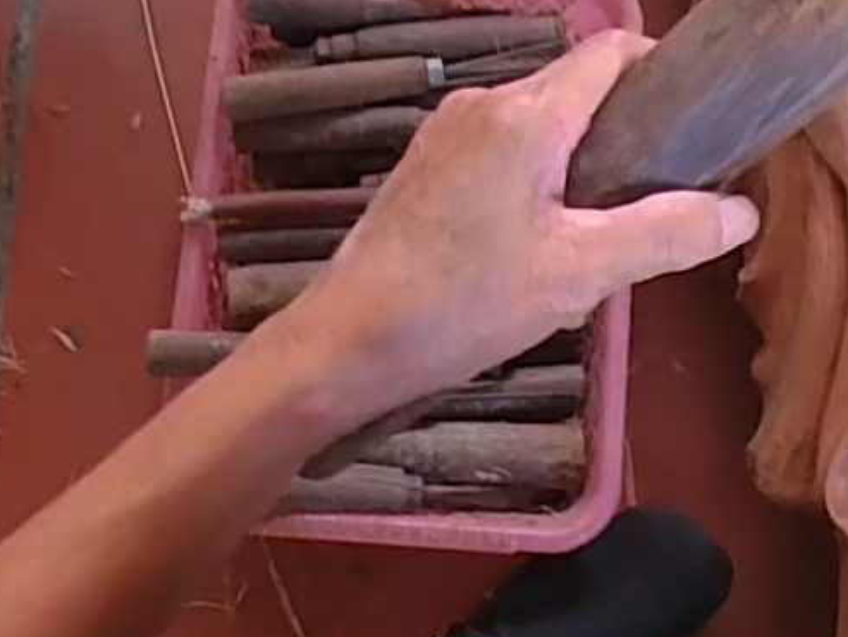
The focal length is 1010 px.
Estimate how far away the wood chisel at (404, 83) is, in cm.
55.1
